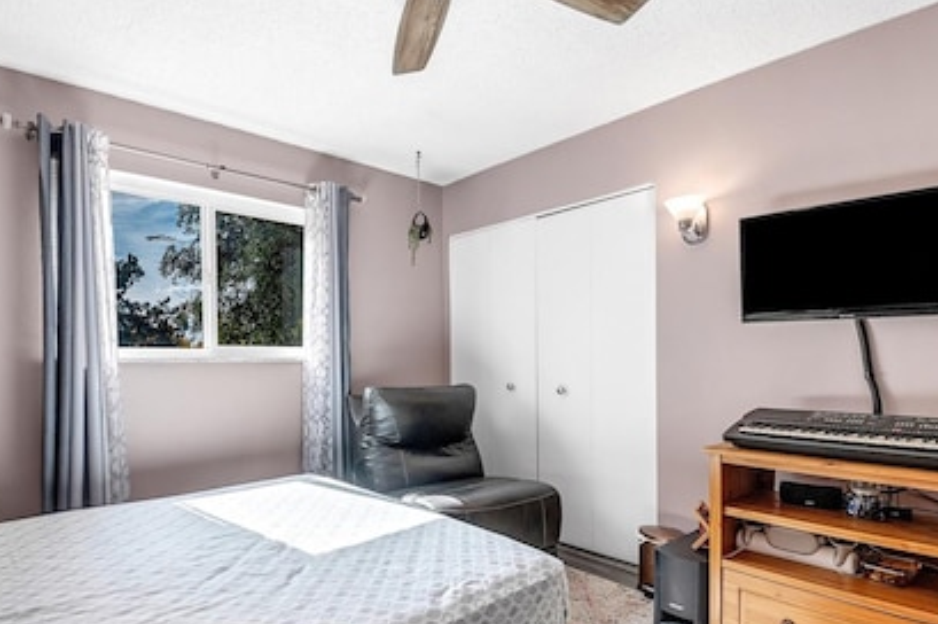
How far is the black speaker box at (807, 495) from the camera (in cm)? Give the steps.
Edges: (777, 491), (845, 498)
Physical size ≈ 27.1 cm
Size in pixels = √((845 − 777)² + (498 − 491)²) = 68 px
Focal length ≈ 560 px
Depth = focal length × physical size / size in pixels = 560 × 27.1 / 68 = 223.2 cm
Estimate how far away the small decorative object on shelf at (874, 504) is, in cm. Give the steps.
Edges: (843, 501), (910, 509)
Physical size ≈ 24.8 cm
Size in pixels = √((910 − 843)² + (509 − 501)²) = 67 px
Depth = focal length × physical size / size in pixels = 560 × 24.8 / 67 = 207.3 cm
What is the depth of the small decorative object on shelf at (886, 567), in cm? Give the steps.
Edges: (858, 553), (921, 570)
Physical size ≈ 23.7 cm
Size in pixels = √((921 − 858)² + (570 − 553)²) = 65 px
Depth = focal length × physical size / size in pixels = 560 × 23.7 / 65 = 204.2 cm
